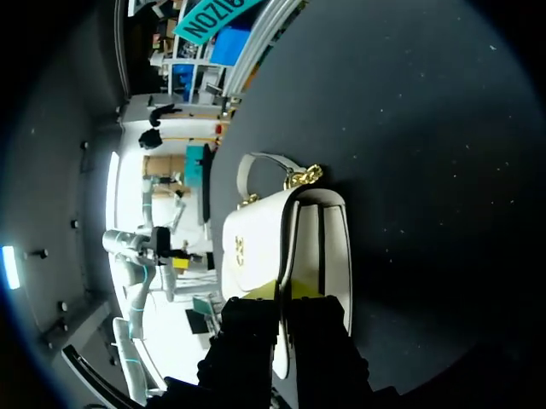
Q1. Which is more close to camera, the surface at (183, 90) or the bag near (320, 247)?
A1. The bag near (320, 247).

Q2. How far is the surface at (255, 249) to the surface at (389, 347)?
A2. 132 mm.

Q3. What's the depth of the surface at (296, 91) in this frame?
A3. 169 mm.

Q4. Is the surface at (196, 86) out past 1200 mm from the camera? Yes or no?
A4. Yes.

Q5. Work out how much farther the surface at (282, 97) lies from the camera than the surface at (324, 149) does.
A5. 57 mm.

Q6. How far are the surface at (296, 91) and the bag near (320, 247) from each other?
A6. 166 mm.

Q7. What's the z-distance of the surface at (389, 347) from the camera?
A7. 80 mm.

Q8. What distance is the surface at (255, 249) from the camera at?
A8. 150 mm.

